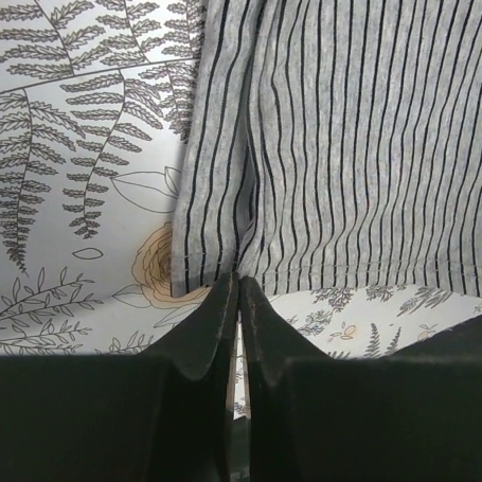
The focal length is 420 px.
[request] Is the gripper going to be short of the striped fabric at column 384, row 120 even after moving 4cm in the direction it points?
[reply] Yes
[request] To grab the striped fabric at column 384, row 120, do I steer left or right?
[reply] right
